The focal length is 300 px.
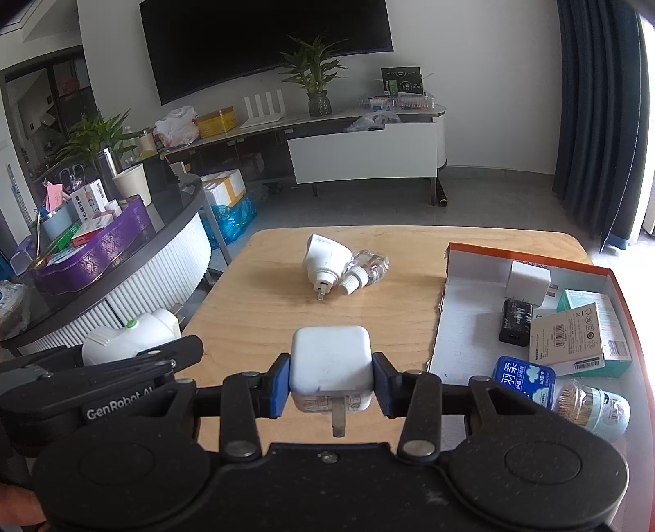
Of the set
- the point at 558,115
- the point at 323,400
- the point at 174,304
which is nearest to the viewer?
the point at 323,400

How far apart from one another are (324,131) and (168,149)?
0.856 meters

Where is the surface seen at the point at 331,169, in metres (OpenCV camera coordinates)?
(0.006, -0.482, 1.192)

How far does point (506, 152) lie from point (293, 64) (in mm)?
1194

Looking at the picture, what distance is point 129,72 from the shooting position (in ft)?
4.186

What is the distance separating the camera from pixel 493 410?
6.6 centimetres

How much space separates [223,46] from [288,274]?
4.990 ft

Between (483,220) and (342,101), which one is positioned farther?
(342,101)

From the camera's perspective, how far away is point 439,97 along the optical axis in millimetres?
1266

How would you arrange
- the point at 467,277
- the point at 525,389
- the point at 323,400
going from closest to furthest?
the point at 323,400 → the point at 525,389 → the point at 467,277

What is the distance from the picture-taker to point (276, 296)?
1.276 ft

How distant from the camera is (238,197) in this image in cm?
132.4

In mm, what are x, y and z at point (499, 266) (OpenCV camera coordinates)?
(199, -24, 320)

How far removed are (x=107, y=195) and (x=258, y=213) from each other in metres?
0.951

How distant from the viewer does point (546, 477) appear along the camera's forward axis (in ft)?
0.128

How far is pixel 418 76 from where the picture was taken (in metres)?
1.161

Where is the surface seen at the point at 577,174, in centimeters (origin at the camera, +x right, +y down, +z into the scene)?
(115.3, -52.7, 100.1)

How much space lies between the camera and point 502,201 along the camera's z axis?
1.290 metres

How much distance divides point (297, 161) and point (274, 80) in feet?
1.917

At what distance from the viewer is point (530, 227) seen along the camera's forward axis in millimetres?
1104

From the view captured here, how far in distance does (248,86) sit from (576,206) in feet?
5.854

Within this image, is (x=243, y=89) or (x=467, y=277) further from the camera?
(x=243, y=89)

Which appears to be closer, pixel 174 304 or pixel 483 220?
pixel 174 304
